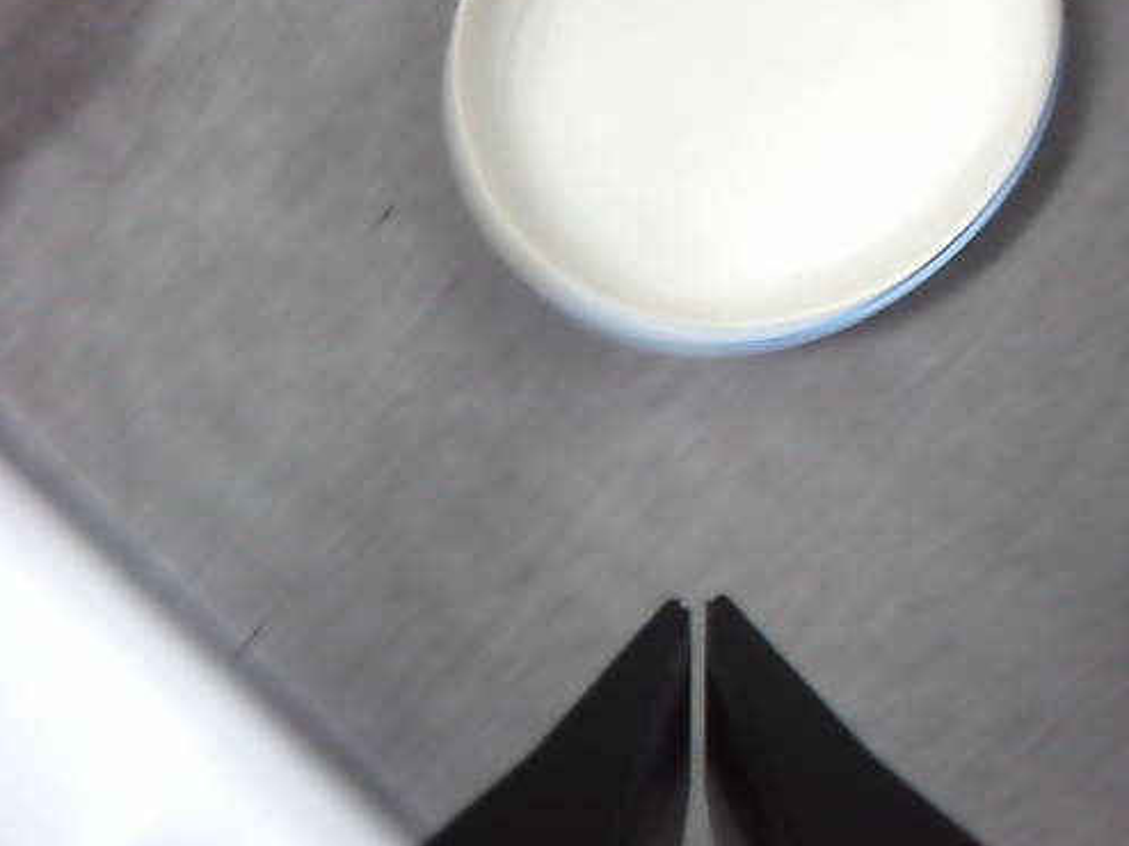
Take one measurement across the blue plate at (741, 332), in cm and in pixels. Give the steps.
Real span ≈ 20.7 cm
Edge pixels: (444, 98), (1054, 98)
Apparent span = 1054 − 444 = 610 px
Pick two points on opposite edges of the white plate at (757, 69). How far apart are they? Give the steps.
Real span ≈ 20.7 cm
Edge pixels: (444, 97), (1054, 97)
Apparent span = 1054 − 444 = 610 px
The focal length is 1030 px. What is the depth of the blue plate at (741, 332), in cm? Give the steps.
Depth = focal length × real span / apparent span = 1030 × 20.7 / 610 = 35.0 cm
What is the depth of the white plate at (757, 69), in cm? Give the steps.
Depth = focal length × real span / apparent span = 1030 × 20.7 / 610 = 35.0 cm
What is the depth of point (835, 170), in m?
0.351
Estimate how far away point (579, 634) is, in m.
0.337
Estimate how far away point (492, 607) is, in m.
0.346
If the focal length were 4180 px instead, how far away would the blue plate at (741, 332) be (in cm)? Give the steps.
Depth = focal length × real span / apparent span = 4180 × 20.7 / 610 = 141.8 cm
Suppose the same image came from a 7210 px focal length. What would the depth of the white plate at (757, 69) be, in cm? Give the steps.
Depth = focal length × real span / apparent span = 7210 × 20.7 / 610 = 244.7 cm
